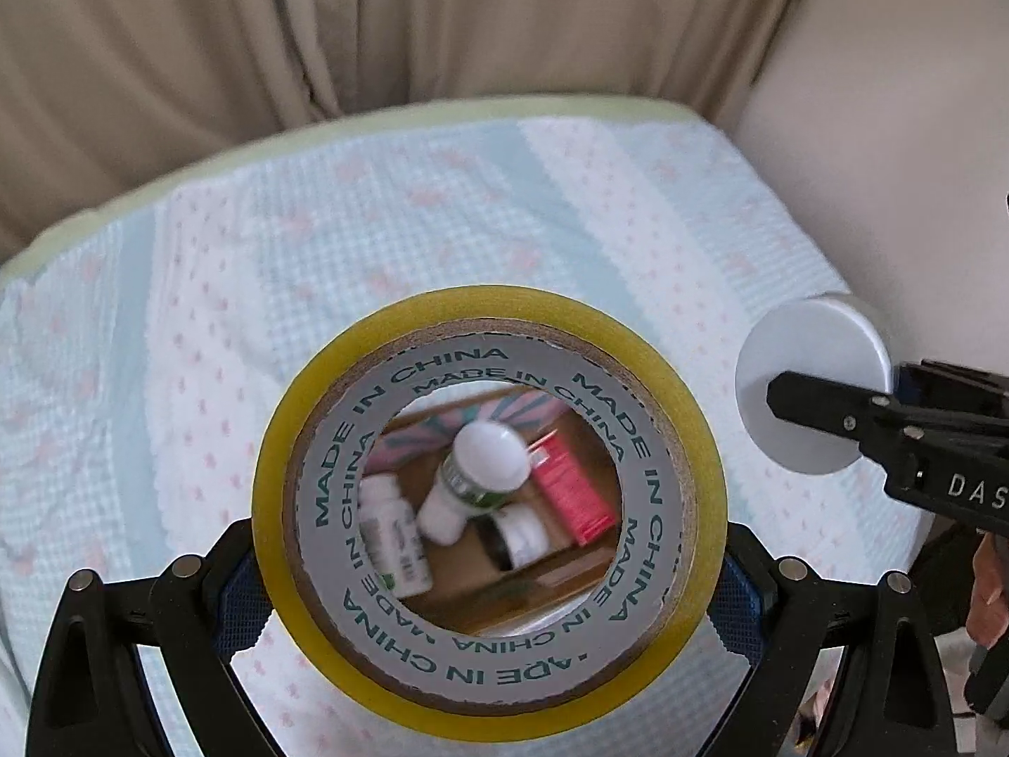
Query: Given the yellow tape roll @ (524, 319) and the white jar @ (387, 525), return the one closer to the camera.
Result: The yellow tape roll.
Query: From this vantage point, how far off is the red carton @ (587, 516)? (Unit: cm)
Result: ~35.0 centimeters.
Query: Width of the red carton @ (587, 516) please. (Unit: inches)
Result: ~1.6 inches.
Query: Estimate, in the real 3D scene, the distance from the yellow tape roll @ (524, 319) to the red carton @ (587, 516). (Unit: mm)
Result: ~308 millimeters.
